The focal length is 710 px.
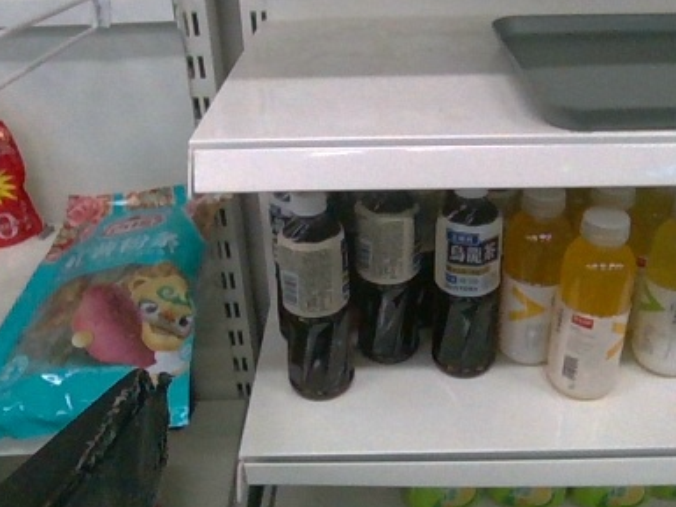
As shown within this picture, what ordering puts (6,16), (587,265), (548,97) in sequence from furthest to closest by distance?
(6,16) > (587,265) > (548,97)

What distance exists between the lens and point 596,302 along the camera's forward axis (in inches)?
24.07

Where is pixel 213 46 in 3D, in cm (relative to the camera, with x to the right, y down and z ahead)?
(-14.0, -23.4, 79.8)

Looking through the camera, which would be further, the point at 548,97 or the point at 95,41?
the point at 95,41

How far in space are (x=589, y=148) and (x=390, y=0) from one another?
0.372 metres

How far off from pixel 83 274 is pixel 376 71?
358 mm

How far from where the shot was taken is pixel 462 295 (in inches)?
25.83

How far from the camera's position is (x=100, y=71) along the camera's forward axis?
0.807 m

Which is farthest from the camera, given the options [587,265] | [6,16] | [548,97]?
[6,16]

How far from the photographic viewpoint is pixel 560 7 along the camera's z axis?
744mm

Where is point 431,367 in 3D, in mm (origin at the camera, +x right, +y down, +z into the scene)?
(94, 116, 723)

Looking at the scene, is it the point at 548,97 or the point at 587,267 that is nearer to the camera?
the point at 548,97

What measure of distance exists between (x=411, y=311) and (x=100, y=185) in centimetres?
42.7

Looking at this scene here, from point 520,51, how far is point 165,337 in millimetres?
407

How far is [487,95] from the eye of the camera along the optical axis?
0.540 metres

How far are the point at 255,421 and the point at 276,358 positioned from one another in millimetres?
88

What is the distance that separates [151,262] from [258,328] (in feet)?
1.048

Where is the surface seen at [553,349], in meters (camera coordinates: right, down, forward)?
(0.205, 0.092, 0.668)

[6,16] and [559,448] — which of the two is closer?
[559,448]

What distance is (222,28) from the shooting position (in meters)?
0.803

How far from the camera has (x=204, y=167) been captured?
1.582 ft

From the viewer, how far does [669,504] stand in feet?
2.837

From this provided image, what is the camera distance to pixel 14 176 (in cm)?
83.4
